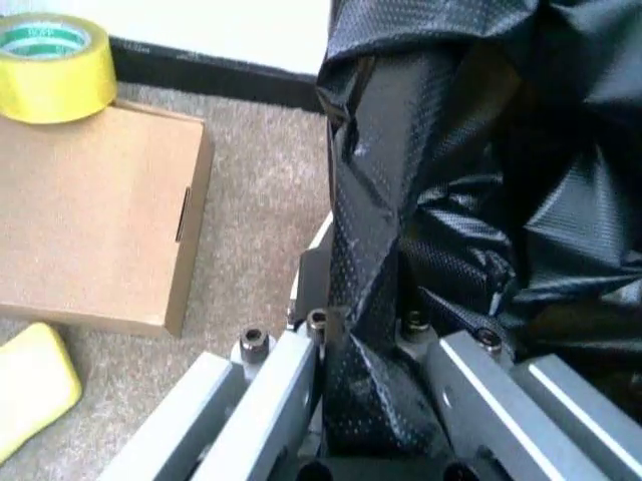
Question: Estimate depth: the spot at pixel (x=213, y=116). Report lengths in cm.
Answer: The depth is 46 centimetres.

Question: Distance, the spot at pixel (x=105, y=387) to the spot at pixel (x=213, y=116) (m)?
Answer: approx 0.28 metres

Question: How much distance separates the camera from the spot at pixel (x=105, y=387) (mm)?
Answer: The camera is 327 millimetres from the spot at pixel (x=105, y=387).

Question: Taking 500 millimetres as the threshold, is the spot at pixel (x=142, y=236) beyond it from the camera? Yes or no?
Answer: No

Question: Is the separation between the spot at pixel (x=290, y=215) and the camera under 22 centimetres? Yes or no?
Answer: No

